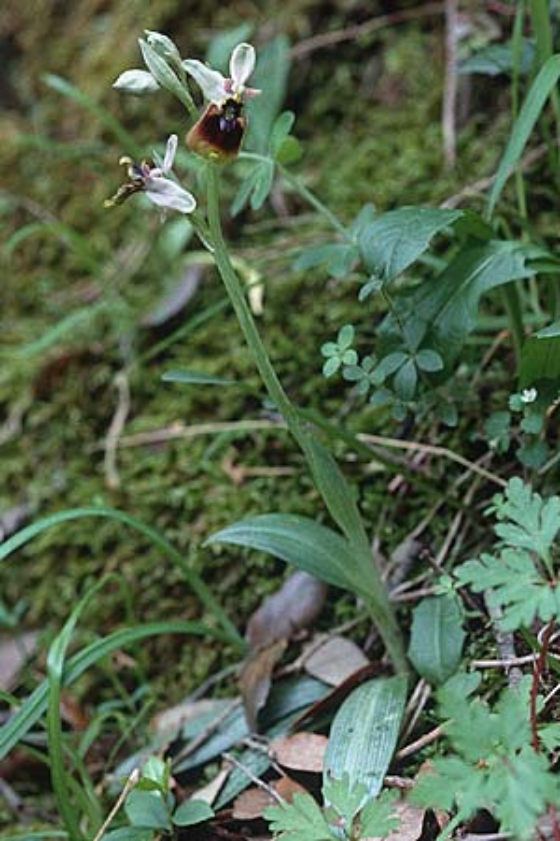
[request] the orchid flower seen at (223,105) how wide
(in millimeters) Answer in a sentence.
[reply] A grasp on the orchid flower seen at (223,105) requires a jaw opening of about 18 mm.
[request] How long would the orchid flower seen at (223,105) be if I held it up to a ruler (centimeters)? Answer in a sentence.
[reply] The real-world length of the orchid flower seen at (223,105) comes to approximately 2.9 cm.
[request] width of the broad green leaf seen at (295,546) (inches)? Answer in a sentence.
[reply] The width across the broad green leaf seen at (295,546) works out to 0.5 in.
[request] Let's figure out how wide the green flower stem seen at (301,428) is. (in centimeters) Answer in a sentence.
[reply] Edge to edge, the green flower stem seen at (301,428) spans 0.5 cm.
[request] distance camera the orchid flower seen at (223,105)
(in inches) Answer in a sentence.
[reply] Relative to the camera, the orchid flower seen at (223,105) sits at a depth of 16.6 in.
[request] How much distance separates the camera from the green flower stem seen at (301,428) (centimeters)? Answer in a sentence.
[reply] The range from the camera to the green flower stem seen at (301,428) is 45.9 cm.
